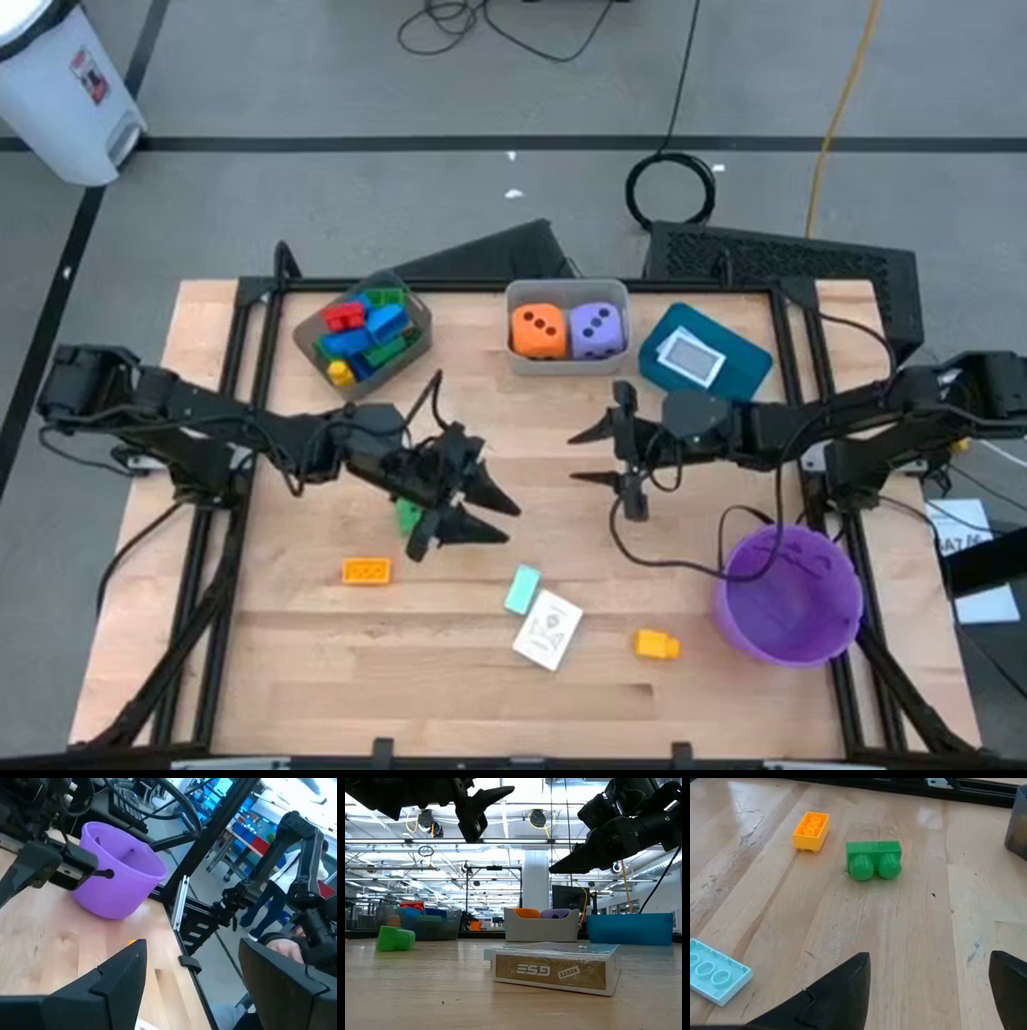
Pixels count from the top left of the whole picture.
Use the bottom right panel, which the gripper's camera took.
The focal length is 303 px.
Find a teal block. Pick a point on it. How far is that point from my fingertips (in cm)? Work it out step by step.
Where the fingertips would meet: at (929, 963), depth: about 10.9 cm
Teal block: at (704, 971), depth: about 23.4 cm
Forward = object depth - fingertip depth = 23.4 - 10.9 = 12.5 cm
Right of the fingertips: about -16.3 cm
Down from the fingertips: about 2.7 cm
Distance = sqrt(forward^2 + right^2 + down^2) = sqrt(12.5^2 + (-16.3)^2 + 2.7^2) = 20.7 cm
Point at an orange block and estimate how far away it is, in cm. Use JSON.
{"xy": [810, 831], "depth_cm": 37.9}
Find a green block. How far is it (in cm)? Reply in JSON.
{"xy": [873, 860], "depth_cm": 34.4}
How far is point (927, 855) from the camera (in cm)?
40.5
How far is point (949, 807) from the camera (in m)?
0.528
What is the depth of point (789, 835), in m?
0.406
